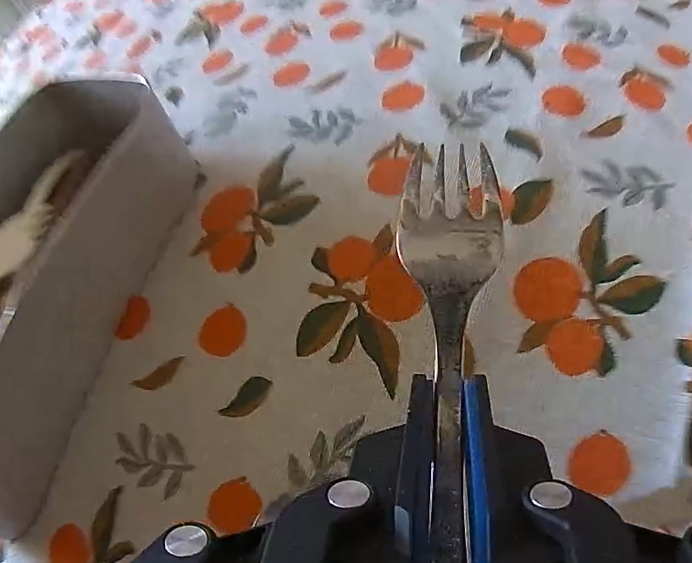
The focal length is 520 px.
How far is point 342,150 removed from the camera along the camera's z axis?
0.752 feet

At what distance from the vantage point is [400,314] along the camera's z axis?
18.2 cm

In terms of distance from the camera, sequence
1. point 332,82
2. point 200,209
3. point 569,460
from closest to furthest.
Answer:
point 569,460 < point 200,209 < point 332,82

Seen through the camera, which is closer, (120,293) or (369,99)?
(120,293)

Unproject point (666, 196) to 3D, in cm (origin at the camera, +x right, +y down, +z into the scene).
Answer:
(12.6, -3.4, 17.7)

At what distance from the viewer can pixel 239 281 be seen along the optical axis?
207 mm

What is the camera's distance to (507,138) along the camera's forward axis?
210 mm

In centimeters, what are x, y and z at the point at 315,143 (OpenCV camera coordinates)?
(-1.5, -6.3, 23.6)

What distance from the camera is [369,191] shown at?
214 millimetres

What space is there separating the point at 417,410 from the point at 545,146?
14.7 cm

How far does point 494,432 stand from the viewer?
0.308 ft

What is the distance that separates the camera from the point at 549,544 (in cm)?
6.8

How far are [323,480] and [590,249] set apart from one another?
12.4cm

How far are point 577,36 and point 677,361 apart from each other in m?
0.184

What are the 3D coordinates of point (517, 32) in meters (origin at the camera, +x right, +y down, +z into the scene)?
(0.088, -0.134, 0.247)

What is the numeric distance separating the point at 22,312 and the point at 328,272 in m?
0.118

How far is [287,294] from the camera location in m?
0.198

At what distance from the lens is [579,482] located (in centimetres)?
13.8

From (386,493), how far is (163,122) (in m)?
0.186

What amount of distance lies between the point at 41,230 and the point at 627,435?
26.0 cm

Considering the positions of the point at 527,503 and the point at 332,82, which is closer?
the point at 527,503

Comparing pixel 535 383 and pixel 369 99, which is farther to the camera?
pixel 369 99

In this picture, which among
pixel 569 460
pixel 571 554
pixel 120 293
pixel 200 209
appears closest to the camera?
pixel 571 554
